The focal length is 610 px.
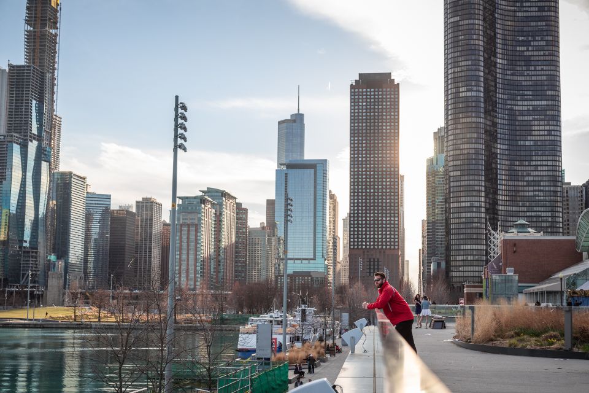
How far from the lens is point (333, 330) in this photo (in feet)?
199

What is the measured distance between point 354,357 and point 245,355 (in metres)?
61.0

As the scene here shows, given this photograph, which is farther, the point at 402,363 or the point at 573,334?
the point at 573,334

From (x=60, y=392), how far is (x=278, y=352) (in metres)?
28.8

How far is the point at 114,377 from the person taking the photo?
48.5 meters

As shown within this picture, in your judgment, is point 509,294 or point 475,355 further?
point 509,294

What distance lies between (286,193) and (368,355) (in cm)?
4462

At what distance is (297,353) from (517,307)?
30.9 m

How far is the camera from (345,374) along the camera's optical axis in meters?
9.18

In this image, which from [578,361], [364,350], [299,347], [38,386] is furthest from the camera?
[299,347]

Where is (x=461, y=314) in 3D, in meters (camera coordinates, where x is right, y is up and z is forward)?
(8.76, -6.19, 31.88)

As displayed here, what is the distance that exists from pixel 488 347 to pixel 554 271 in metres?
56.1

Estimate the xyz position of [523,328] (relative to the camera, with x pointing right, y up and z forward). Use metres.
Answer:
(9.23, -5.34, 24.58)

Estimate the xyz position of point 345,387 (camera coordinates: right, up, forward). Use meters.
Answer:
(0.67, -2.50, 7.95)

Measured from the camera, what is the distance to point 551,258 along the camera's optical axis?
74.2m

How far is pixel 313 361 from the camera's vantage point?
41.9m

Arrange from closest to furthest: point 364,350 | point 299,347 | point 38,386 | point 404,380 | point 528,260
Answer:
point 404,380 < point 364,350 < point 38,386 < point 299,347 < point 528,260

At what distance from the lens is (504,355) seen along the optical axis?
21703 millimetres

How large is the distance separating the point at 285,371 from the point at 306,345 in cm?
2766

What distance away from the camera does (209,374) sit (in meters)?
33.0

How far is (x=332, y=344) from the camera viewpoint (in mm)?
61688

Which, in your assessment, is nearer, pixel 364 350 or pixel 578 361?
pixel 364 350

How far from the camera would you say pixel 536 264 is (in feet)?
246
